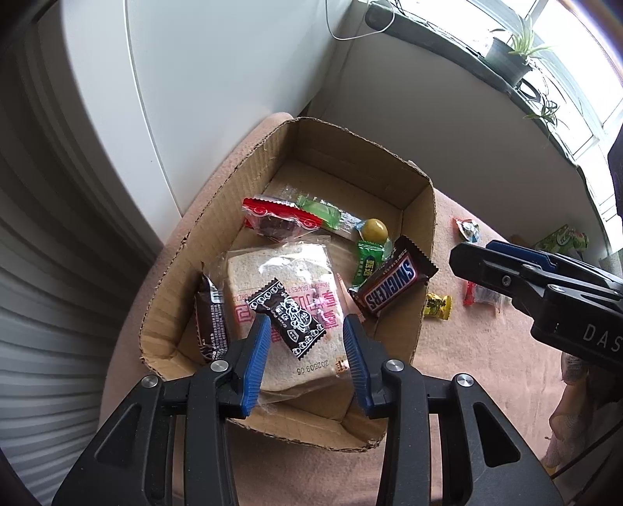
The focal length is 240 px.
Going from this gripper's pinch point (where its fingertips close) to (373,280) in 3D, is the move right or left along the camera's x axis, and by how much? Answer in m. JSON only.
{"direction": "right", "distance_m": 0.054}

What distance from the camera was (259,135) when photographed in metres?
0.287

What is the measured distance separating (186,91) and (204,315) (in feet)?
0.557

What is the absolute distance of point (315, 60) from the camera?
0.380 metres

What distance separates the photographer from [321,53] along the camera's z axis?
1.276ft

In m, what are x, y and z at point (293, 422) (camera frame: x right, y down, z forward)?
(-0.010, 0.114, 0.138)

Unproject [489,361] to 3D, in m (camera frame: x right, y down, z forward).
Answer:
(0.240, 0.135, 0.226)

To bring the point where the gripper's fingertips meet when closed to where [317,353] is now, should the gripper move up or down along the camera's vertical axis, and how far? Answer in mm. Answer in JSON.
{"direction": "down", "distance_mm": 28}

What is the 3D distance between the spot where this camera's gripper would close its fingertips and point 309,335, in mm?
23

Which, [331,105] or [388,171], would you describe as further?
[331,105]

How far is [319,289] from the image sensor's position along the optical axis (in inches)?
6.93

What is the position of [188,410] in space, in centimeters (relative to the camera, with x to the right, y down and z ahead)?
(-3.5, 4.5, 5.4)

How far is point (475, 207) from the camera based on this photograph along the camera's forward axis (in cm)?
75.7

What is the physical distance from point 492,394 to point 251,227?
364 mm

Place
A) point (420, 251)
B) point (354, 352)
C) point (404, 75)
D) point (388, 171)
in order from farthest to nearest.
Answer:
point (404, 75) → point (388, 171) → point (420, 251) → point (354, 352)

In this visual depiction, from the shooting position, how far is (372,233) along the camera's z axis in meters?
0.224

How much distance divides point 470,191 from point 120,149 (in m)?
0.953

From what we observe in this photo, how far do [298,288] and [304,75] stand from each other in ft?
1.463

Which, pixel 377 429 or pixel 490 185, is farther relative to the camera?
pixel 490 185

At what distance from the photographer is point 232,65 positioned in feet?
0.548

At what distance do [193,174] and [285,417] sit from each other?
0.233m

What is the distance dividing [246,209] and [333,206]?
11.7 cm

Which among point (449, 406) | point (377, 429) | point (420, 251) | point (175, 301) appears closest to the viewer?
point (449, 406)

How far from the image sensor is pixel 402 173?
9.07 inches

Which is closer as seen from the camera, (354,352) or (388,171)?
(354,352)

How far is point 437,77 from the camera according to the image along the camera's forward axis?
0.430 metres

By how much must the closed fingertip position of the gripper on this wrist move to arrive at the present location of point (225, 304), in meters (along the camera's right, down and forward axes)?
(-0.058, -0.003, 0.030)
